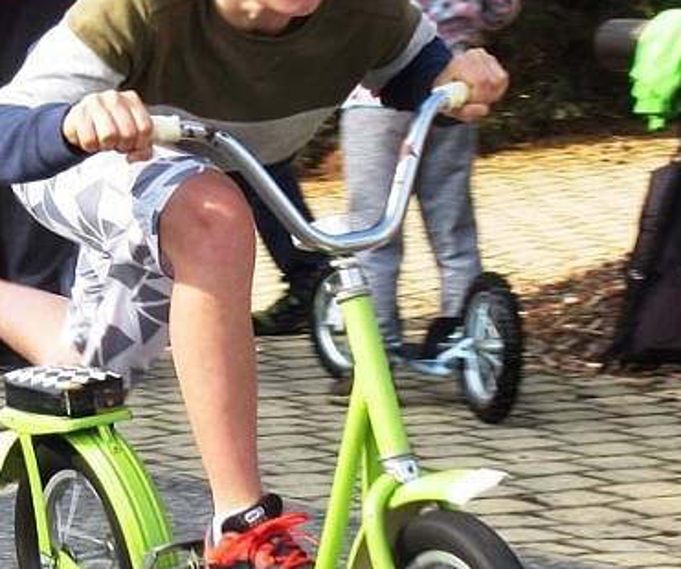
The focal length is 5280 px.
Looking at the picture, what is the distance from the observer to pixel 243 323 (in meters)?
8.62

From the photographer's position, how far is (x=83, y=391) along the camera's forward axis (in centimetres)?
920

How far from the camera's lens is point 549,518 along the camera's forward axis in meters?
11.8

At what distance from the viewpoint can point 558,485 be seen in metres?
12.5

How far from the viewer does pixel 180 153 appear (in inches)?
345

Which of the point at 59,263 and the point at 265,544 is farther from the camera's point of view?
the point at 59,263

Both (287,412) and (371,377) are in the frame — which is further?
(287,412)

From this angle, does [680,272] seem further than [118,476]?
Yes

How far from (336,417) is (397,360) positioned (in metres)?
0.44

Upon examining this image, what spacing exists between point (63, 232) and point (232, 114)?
421mm

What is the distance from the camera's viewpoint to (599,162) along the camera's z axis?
25151 mm

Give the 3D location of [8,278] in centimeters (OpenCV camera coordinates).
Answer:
(-95, -2, 1521)

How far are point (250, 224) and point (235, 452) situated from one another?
37 cm

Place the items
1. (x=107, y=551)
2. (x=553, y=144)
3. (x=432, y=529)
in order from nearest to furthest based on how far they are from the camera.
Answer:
(x=432, y=529)
(x=107, y=551)
(x=553, y=144)

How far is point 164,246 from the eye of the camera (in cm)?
857

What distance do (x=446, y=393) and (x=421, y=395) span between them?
74 mm

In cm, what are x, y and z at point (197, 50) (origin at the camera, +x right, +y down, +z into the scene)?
(-23, -38, 867)

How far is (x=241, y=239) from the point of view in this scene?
8.56m

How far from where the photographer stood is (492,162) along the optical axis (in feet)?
84.1

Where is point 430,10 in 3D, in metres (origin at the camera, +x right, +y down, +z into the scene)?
(0.24, -0.74, 14.33)

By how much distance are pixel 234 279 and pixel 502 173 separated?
53.8 feet

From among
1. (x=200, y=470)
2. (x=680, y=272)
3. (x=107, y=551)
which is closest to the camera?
(x=107, y=551)

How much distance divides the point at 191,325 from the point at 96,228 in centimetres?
36
